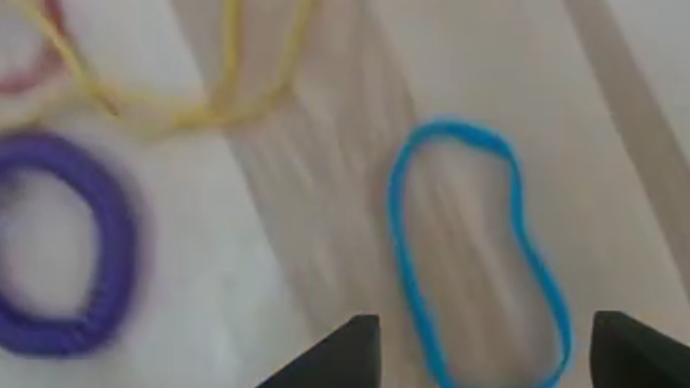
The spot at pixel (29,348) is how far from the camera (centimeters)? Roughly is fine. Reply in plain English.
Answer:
In this image, the depth of the spot at pixel (29,348) is roughly 17 centimetres.
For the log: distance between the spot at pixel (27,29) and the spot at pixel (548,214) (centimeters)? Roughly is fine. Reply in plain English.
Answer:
A string stretched from the spot at pixel (27,29) to the spot at pixel (548,214) would measure 14 centimetres.
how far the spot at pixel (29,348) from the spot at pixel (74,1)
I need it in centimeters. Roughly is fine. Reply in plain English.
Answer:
The spot at pixel (29,348) and the spot at pixel (74,1) sit about 9 centimetres from each other.
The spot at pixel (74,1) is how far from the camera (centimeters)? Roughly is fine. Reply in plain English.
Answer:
Relative to the camera, the spot at pixel (74,1) sits at a depth of 18 centimetres.
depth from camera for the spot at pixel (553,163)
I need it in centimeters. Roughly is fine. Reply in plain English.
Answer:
The camera's distance to the spot at pixel (553,163) comes out to 16 centimetres.
